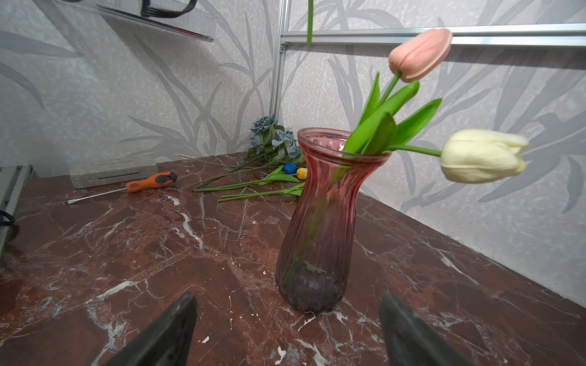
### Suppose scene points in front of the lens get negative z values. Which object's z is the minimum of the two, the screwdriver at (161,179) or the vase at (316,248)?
the screwdriver

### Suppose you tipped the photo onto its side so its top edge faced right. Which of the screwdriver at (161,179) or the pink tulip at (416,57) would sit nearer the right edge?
the pink tulip

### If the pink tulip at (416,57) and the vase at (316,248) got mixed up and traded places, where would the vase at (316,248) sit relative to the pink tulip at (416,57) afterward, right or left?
right

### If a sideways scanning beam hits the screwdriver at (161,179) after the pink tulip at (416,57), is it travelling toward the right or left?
left

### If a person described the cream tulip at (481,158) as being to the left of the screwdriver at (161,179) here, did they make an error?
yes

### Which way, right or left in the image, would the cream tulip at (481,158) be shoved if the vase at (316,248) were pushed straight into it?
right

